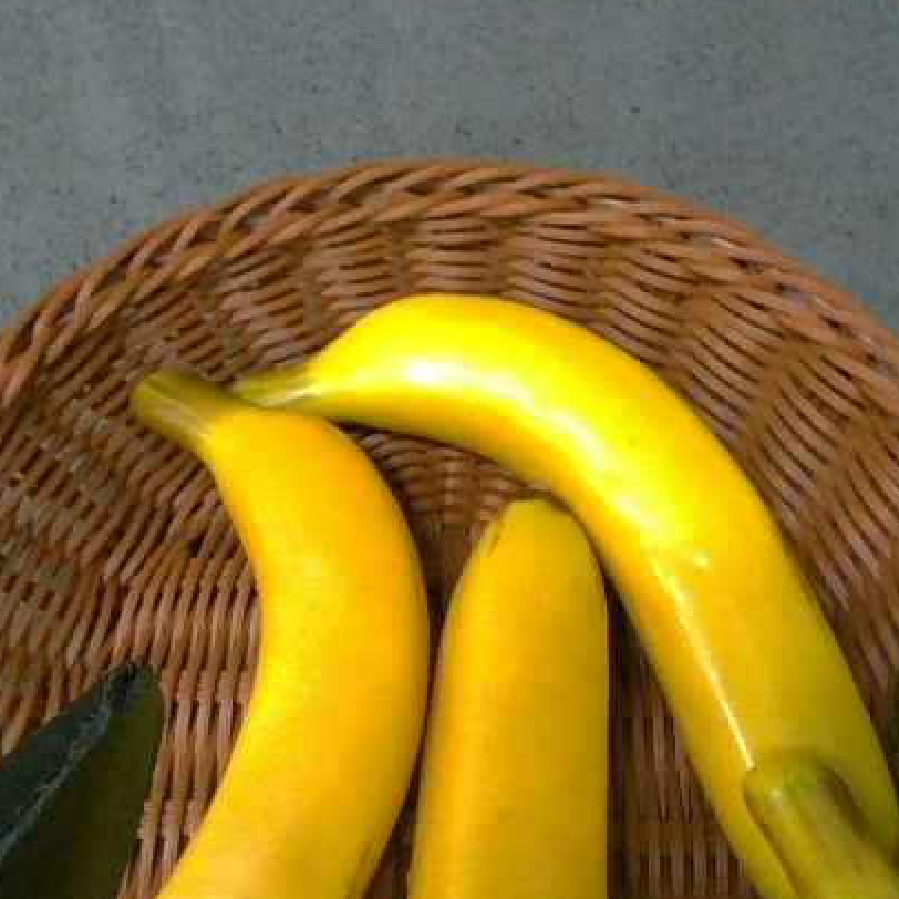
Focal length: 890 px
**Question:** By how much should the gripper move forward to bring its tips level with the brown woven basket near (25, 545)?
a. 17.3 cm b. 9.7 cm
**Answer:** b.

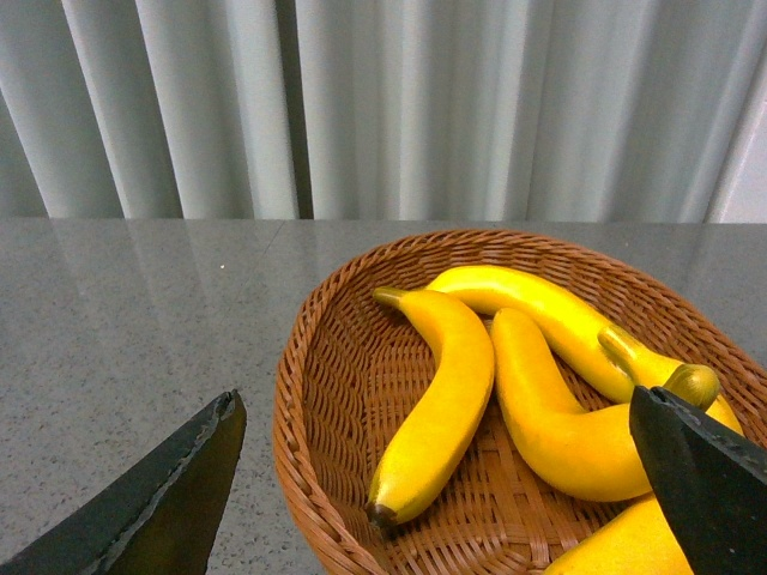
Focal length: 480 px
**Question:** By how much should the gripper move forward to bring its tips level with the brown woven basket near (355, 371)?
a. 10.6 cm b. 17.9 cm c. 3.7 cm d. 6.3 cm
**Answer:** b.

